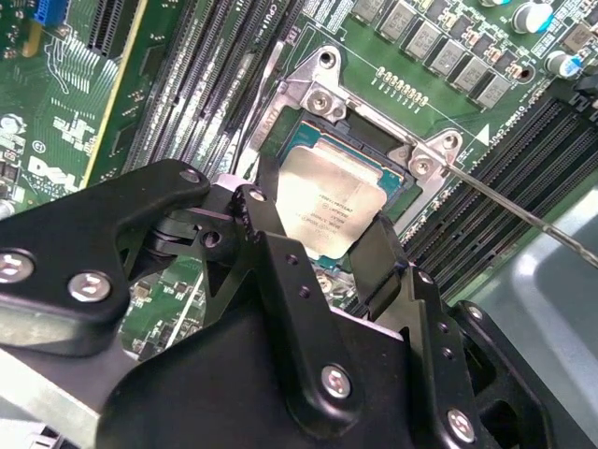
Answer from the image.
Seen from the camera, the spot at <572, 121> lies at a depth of 13.5 cm.
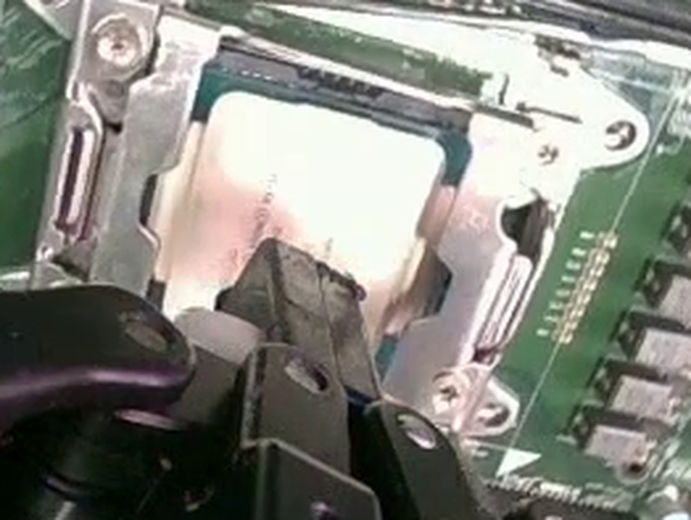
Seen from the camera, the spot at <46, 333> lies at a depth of 10.1 cm.
